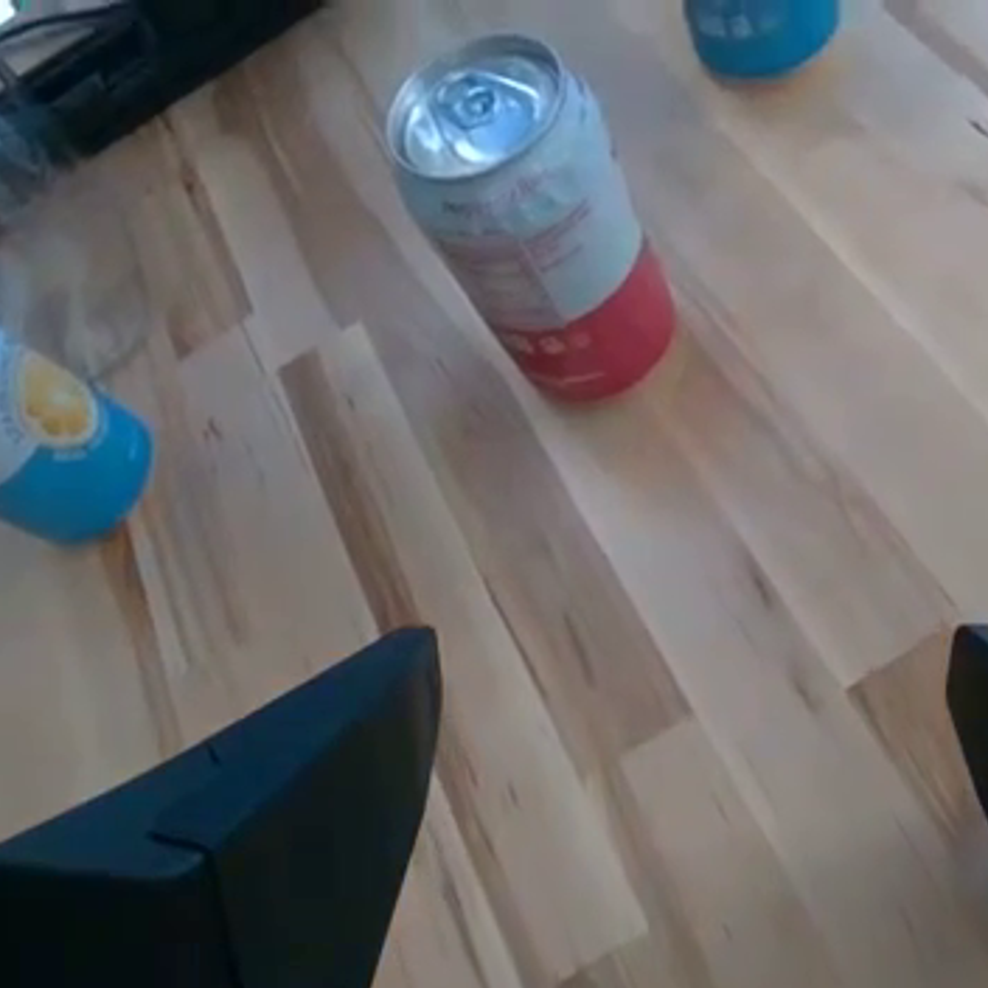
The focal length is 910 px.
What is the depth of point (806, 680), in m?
0.291
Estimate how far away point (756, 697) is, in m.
0.293
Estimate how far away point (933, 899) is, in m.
0.257
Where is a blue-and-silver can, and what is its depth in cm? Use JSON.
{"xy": [745, 46], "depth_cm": 37.2}
